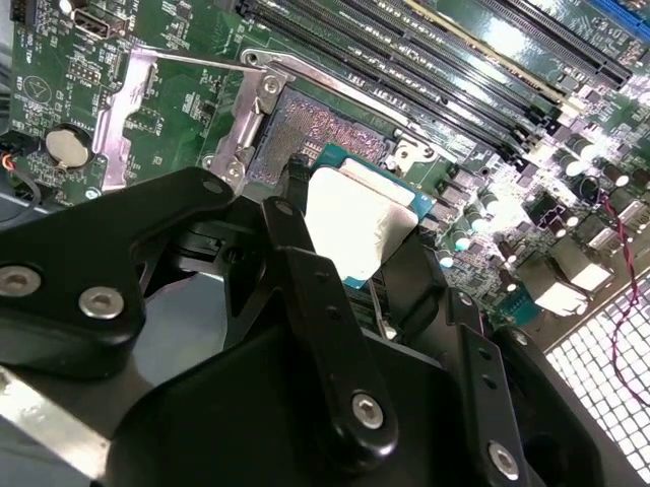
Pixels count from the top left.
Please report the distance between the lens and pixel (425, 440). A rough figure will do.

7 centimeters.

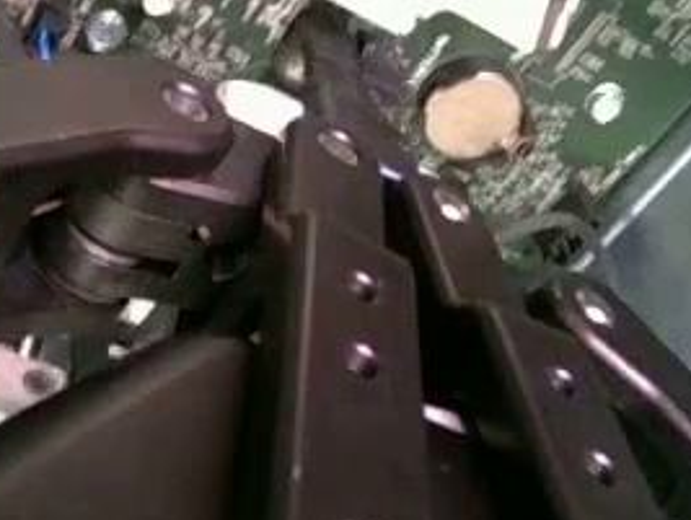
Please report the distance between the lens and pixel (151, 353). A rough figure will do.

9 centimeters.

